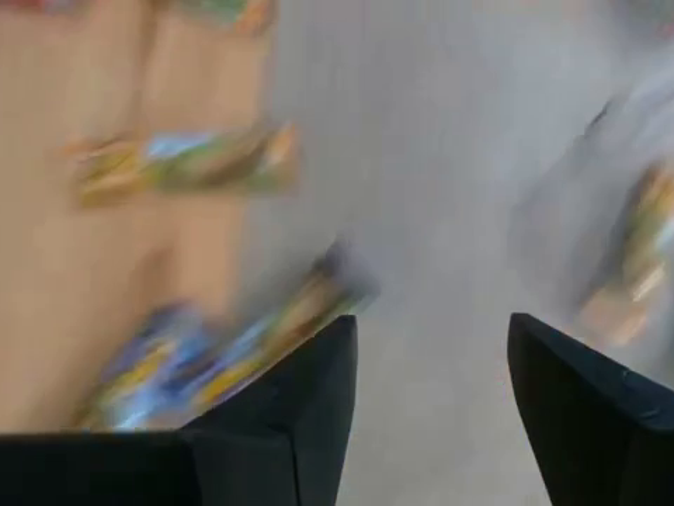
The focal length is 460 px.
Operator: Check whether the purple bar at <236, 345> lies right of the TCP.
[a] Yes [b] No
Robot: [b] No
